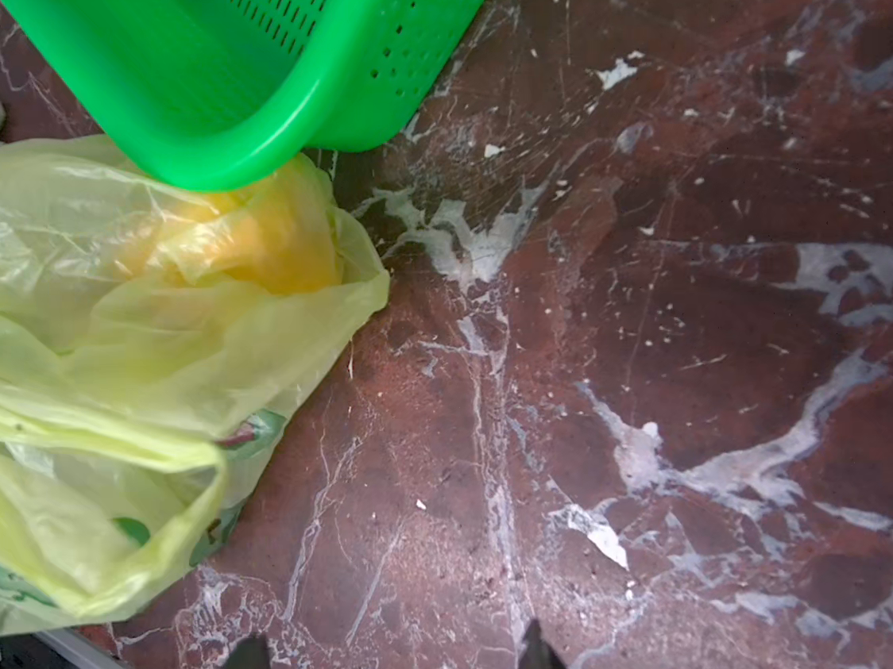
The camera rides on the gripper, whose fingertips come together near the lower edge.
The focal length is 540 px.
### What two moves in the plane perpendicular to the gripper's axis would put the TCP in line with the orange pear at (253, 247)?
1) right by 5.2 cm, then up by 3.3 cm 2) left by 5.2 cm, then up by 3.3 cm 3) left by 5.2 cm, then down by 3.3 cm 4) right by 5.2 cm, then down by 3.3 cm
2

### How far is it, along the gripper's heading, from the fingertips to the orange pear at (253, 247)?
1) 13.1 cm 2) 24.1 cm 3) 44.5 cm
1

